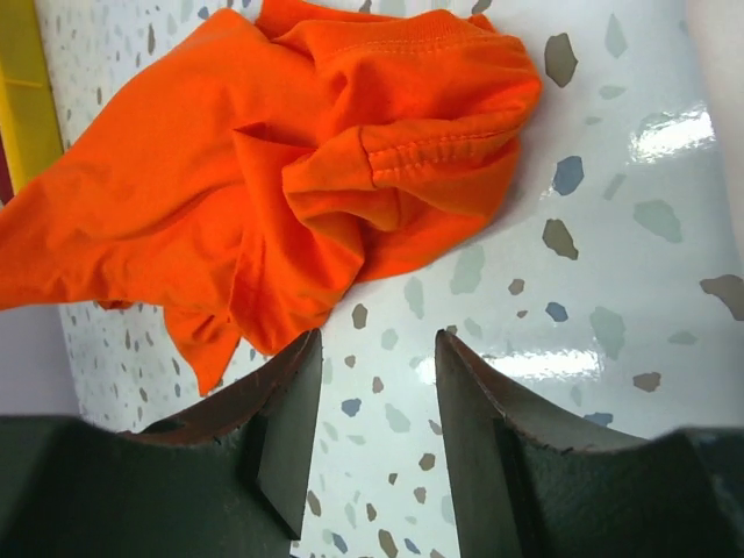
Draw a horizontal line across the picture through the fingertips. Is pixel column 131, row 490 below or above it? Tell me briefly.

Pixel column 131, row 490 appears below the fingertips in the picture.

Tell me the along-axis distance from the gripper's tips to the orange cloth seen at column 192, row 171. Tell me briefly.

17.6 cm forward.

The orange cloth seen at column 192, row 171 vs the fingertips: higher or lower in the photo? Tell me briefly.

In the photo, the orange cloth seen at column 192, row 171 appears higher than the fingertips.

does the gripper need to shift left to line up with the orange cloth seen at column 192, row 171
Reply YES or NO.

YES

